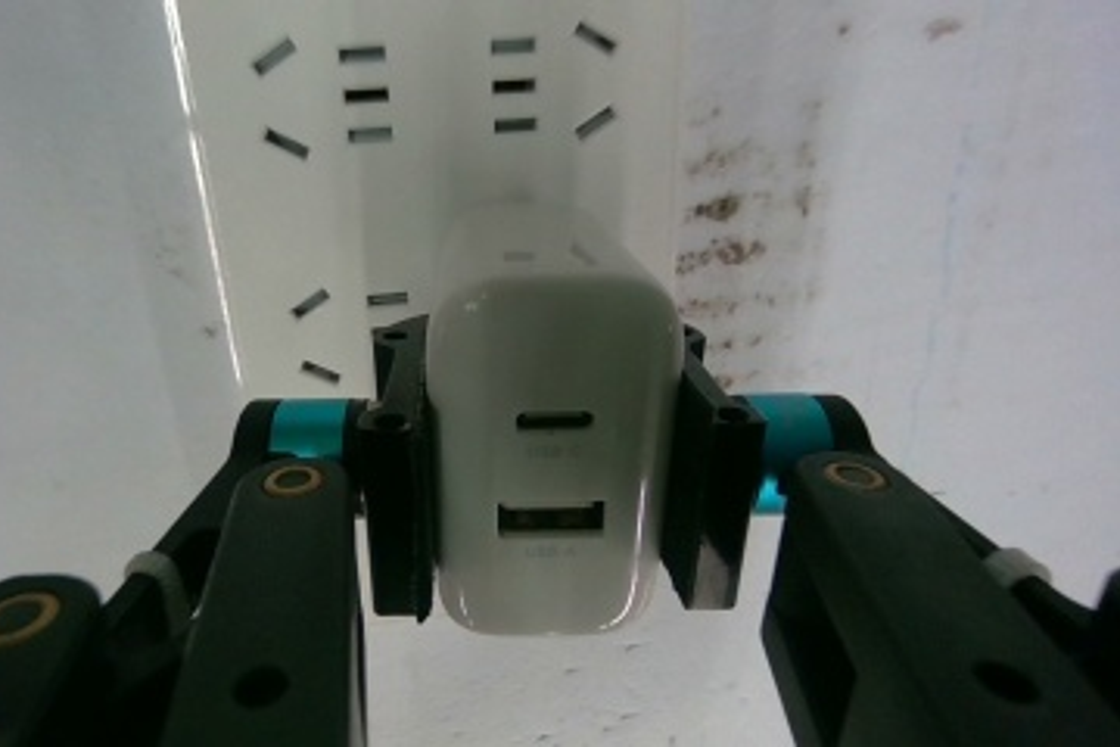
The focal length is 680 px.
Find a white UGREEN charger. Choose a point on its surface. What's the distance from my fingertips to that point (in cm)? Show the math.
Where the fingertips would meet: pixel (519, 412), depth ≈ 11.2 cm
White UGREEN charger: pixel (555, 334), depth ≈ 8.2 cm
Ahead = object depth - fingertip depth = 8.2 - 11.2 = -3.0 cm
Right of the fingertips ≈ 0.2 cm
Down from the fingertips ≈ -1.1 cm
Distance = √(ahead² + right² + down²) = √((-3.0)² + 0.2² + (-1.1)²) = 3.2 cm
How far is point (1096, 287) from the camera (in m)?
0.17
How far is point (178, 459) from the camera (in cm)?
16.4
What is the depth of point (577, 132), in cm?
11.9
